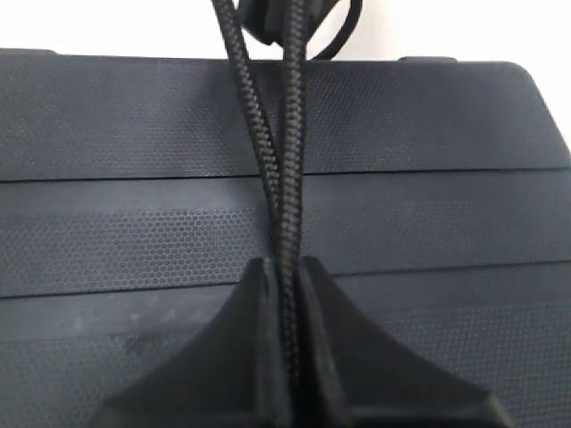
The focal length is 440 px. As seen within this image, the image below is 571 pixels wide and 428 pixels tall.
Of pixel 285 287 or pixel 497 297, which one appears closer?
pixel 285 287

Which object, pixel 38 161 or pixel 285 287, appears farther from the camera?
pixel 38 161

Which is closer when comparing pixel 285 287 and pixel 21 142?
pixel 285 287

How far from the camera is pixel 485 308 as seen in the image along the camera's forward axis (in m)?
0.147

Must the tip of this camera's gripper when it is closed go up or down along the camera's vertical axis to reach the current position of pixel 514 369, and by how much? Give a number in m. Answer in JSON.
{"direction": "down", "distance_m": 0.023}

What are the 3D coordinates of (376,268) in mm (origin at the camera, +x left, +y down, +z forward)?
(-31, 25, 149)

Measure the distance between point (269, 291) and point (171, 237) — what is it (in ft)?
0.202

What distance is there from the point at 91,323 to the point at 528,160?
0.170m

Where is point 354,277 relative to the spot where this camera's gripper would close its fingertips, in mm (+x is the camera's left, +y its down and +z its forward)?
(-22, -4, 27)

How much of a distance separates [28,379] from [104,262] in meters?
0.037

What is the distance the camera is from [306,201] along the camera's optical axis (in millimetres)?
158

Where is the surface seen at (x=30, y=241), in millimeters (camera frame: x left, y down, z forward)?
(79, 15, 139)

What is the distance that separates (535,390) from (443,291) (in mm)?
38

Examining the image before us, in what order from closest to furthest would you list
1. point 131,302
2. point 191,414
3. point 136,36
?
point 191,414 → point 131,302 → point 136,36

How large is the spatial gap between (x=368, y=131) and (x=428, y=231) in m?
0.046

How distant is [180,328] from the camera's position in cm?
13.4

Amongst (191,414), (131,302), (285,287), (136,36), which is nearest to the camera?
(191,414)

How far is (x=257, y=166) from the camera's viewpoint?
0.162 metres

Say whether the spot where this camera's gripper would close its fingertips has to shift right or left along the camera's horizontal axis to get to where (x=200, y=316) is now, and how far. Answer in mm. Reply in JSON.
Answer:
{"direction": "left", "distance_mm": 27}

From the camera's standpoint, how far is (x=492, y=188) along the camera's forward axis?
0.556 feet

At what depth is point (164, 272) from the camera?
0.141m

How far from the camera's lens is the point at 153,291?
0.453 ft

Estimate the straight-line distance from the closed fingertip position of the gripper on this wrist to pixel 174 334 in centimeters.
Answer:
3.9

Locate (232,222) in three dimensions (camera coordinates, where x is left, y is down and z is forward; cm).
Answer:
(1.8, 1.0, 15.1)

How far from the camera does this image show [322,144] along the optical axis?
170mm

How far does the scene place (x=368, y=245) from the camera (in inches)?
6.01

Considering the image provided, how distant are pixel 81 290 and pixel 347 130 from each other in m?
0.110
